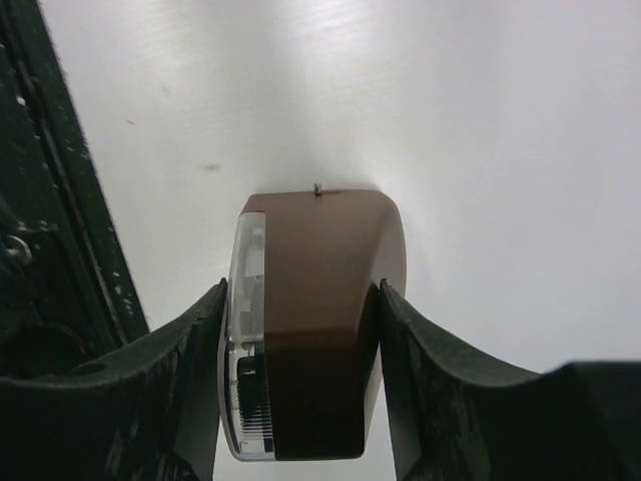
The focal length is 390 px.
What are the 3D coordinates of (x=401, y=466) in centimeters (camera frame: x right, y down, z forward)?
(2.2, 6.2, 10.8)

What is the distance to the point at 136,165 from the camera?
0.968 feet

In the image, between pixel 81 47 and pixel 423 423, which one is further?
pixel 81 47

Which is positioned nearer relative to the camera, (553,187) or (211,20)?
(211,20)

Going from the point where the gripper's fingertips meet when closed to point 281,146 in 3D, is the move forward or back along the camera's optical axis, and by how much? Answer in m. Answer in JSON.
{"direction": "forward", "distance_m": 0.145}

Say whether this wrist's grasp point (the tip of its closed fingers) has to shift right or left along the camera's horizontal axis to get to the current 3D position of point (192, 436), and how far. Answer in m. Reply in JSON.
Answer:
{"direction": "left", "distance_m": 0.026}

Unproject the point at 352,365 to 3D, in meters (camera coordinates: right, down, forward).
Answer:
(0.009, 0.036, 0.116)

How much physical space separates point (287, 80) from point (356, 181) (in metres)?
0.09

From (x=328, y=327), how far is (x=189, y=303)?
23.6cm

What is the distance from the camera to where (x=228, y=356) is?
0.12 meters

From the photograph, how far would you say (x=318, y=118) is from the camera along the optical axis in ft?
0.95

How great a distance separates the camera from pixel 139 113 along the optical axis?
0.939ft

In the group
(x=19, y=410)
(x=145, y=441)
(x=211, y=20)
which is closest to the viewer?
(x=19, y=410)

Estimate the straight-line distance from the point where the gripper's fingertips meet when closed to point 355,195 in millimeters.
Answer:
147

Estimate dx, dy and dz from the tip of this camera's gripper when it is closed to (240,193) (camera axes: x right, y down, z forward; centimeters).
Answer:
(-5.7, -5.7, 15.3)

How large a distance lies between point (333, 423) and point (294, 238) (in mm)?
82

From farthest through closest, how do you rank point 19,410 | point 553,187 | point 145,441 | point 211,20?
point 553,187
point 211,20
point 145,441
point 19,410

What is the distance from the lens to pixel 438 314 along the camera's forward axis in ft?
1.08

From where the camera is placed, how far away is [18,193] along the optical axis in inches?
11.72

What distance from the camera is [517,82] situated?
286mm

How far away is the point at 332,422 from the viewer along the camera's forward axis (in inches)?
4.67

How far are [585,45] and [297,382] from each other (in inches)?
12.45

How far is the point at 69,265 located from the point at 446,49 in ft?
1.09

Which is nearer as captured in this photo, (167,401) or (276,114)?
(167,401)

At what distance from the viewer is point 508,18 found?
10.85 inches

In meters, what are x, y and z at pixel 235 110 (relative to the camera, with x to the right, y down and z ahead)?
(-0.064, -0.097, 0.287)

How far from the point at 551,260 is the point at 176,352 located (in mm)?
321
